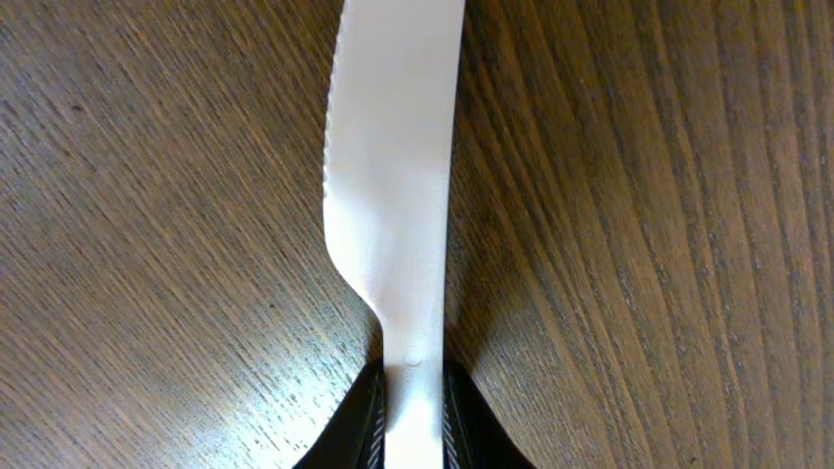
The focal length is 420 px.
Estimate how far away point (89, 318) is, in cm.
9.0
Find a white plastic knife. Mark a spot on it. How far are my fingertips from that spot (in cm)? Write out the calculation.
Where the fingertips would meet: pixel (413, 385), depth ≈ 9.5 cm
White plastic knife: pixel (398, 43), depth ≈ 6.8 cm
Forward = object depth − fingertip depth = 6.8 − 9.5 = -2.7 cm
Right of the fingertips ≈ -0.2 cm
Down from the fingertips ≈ -6.4 cm
Straight-line distance = √(forward² + right² + down²) = √((-2.7)² + (-0.2)² + (-6.4)²) = 6.9 cm
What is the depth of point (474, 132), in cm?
7.4
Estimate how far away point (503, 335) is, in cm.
9.2
